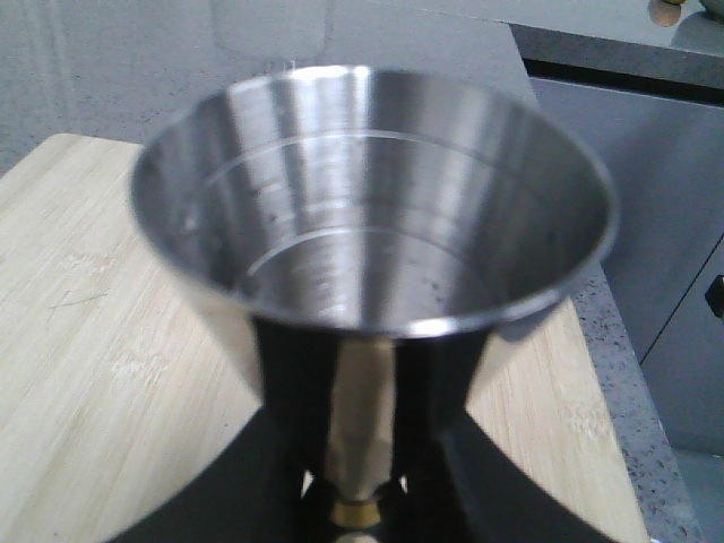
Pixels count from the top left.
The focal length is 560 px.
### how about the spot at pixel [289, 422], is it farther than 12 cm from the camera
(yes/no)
No.

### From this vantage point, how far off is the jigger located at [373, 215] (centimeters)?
11.4

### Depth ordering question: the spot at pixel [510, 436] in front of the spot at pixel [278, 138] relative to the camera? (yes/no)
No.

